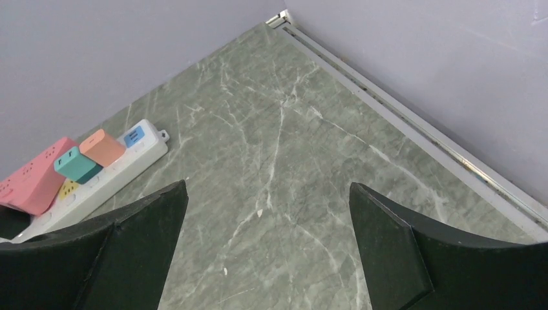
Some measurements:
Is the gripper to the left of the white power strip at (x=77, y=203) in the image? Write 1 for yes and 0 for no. 0
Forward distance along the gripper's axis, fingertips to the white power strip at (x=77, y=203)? 12.6 cm.
